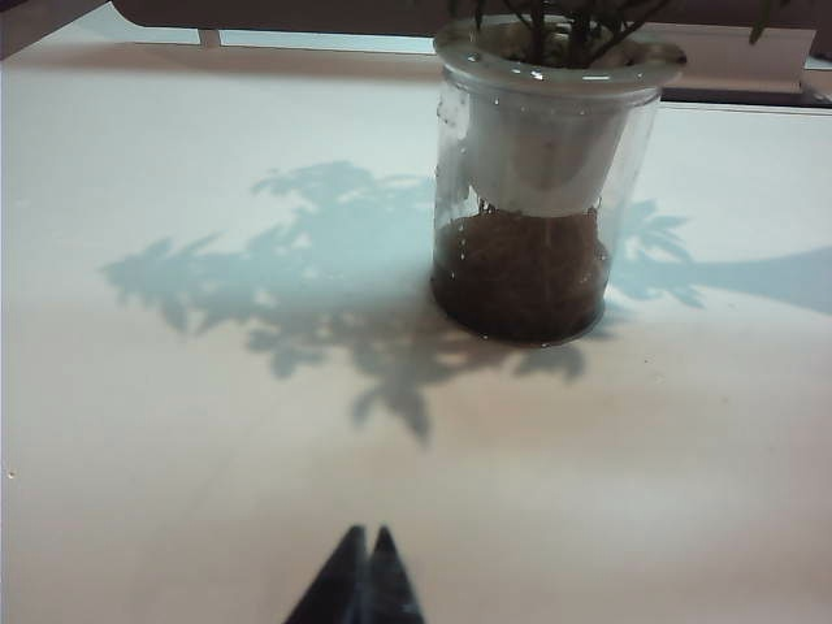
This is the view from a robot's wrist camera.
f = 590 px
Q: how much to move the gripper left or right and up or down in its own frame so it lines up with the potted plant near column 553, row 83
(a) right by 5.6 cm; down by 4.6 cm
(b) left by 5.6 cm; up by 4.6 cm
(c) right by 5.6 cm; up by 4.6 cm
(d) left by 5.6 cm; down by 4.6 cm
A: (c)
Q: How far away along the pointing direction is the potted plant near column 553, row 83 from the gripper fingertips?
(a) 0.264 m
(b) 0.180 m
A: (b)
